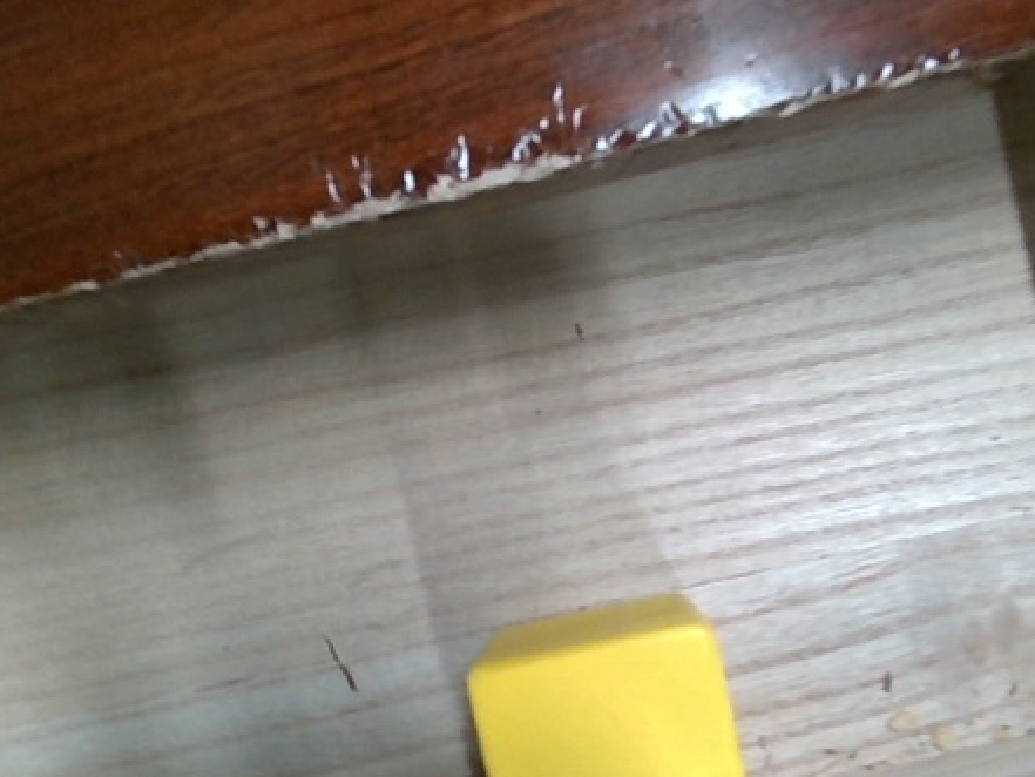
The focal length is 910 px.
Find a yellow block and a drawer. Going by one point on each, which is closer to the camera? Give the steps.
Yellow block: at (599, 705), depth ≈ 17.7 cm
Drawer: at (907, 376), depth ≈ 22.4 cm
Compare the depths: 17.7 < 22.4
Answer: yellow block
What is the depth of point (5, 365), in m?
0.223
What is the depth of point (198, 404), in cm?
22.4
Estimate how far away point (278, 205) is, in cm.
13.6
